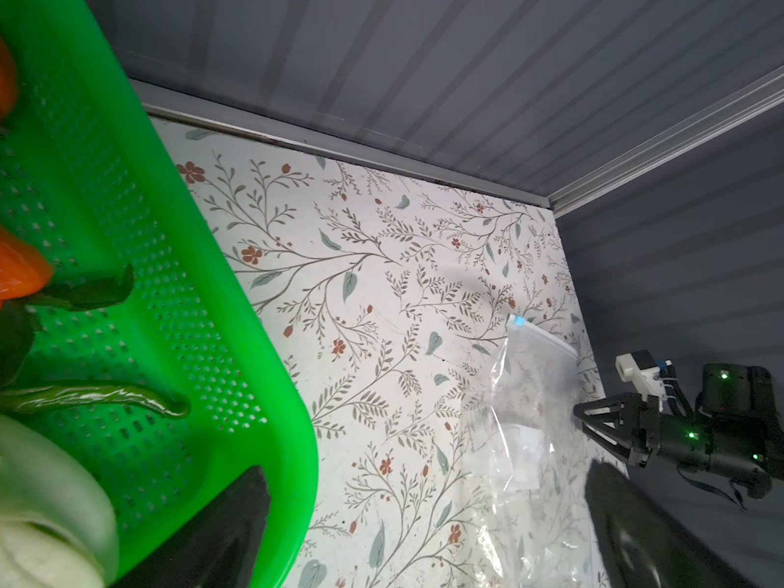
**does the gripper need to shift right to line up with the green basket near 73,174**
Nope.

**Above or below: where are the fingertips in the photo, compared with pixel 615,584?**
Above.

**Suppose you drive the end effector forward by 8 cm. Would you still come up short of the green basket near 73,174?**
Yep.

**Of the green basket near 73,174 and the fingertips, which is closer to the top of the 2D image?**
The green basket near 73,174.

